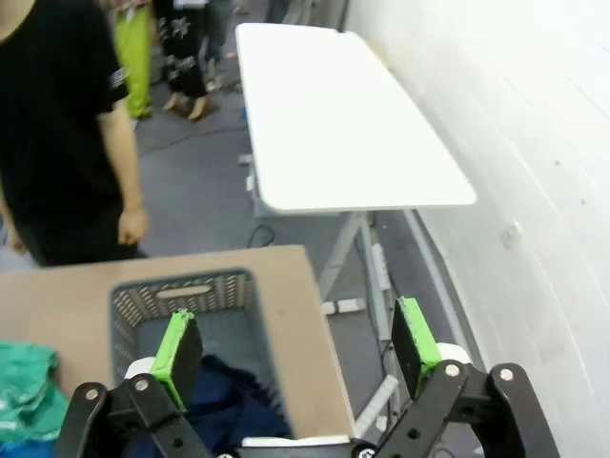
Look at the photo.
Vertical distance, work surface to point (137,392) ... 46 centimeters
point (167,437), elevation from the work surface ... 47 centimeters
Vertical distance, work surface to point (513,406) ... 49 centimeters
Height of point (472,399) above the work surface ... 48 centimeters
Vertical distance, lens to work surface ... 57 centimeters
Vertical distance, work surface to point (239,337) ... 0 centimeters
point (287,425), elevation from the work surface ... 12 centimeters
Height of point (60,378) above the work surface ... 0 centimeters
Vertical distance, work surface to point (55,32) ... 39 centimeters
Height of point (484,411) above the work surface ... 48 centimeters
